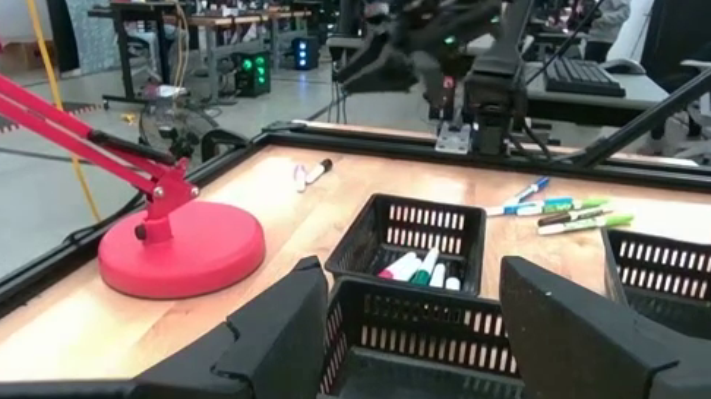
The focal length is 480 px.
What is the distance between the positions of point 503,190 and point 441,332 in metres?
0.37

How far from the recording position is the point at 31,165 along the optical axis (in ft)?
9.77

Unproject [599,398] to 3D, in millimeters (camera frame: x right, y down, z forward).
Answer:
(35, 29, 68)

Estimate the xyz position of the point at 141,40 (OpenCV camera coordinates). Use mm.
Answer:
(-1595, -1188, 3520)

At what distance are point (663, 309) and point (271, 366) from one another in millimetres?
444

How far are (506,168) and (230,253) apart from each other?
0.47 m

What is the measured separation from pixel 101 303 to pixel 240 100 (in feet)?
11.36

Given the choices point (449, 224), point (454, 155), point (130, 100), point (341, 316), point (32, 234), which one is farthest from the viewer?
point (130, 100)

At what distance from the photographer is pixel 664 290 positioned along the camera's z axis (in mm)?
423

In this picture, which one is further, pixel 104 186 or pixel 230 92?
pixel 230 92

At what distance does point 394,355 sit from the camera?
34.6 cm

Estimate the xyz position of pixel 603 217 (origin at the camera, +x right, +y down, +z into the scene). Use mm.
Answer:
(305, 22, 573)

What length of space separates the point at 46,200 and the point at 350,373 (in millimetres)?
2711

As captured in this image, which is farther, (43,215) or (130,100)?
(130,100)

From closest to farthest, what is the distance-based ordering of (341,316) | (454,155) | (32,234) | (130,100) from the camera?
(341,316) → (454,155) → (32,234) → (130,100)

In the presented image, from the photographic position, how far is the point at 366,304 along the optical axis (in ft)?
1.11

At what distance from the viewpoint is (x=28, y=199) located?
2514 mm

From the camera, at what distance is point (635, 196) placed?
64.4 centimetres

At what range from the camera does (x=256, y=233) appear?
456 mm

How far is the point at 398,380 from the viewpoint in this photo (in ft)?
1.07

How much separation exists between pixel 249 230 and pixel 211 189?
0.19m

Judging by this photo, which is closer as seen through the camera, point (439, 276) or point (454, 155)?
point (439, 276)

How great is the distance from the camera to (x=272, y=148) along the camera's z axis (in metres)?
0.80
